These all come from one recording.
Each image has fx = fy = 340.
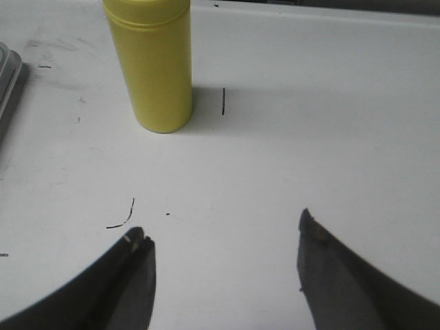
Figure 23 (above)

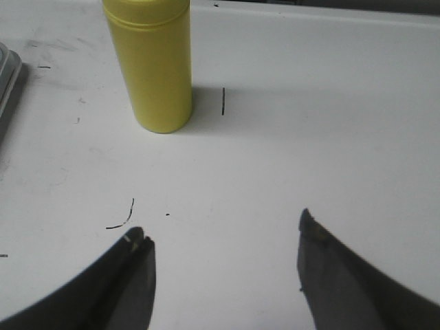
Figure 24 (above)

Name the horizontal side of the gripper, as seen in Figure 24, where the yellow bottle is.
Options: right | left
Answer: left
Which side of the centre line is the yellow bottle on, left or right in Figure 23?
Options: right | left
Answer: left
